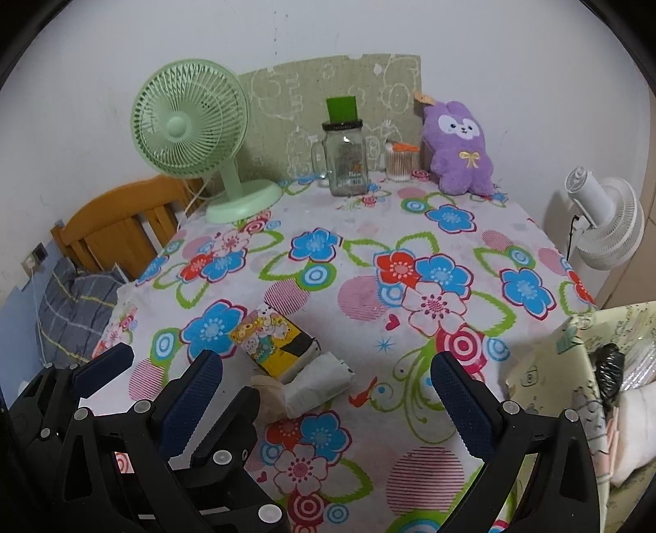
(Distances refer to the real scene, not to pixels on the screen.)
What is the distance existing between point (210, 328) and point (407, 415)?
0.734 ft

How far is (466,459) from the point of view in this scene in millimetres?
131

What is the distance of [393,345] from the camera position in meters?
0.219

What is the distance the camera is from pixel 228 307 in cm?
28.7

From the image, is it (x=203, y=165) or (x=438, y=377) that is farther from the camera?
(x=203, y=165)

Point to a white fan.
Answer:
(607, 222)

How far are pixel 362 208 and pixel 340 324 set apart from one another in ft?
0.784

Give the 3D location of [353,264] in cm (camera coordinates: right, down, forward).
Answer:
(3.3, -2.0, 30.9)

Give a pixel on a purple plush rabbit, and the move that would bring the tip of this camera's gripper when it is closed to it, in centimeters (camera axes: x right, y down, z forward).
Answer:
(461, 150), offset (25.3, -28.1, 24.7)

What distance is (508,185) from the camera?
0.517 m

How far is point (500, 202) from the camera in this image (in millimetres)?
386

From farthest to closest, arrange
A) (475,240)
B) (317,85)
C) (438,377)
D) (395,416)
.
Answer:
(317,85)
(475,240)
(395,416)
(438,377)

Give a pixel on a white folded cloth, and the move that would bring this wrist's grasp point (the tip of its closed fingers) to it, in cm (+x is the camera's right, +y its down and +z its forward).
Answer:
(320, 383), offset (-0.5, 4.2, 5.2)

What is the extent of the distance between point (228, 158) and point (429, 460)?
47.0cm

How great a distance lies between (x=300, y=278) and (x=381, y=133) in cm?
40.7

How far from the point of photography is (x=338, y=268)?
307 millimetres

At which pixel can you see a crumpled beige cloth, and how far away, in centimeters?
(269, 396), 17.4 centimeters

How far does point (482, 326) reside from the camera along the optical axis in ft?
0.700

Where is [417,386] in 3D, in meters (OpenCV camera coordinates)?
(0.075, 0.087, 0.185)

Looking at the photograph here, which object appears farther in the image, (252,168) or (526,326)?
(252,168)

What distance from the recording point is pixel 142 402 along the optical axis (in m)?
0.064

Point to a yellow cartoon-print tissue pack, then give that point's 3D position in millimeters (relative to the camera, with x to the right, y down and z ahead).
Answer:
[275, 345], at (-43, 55, 209)
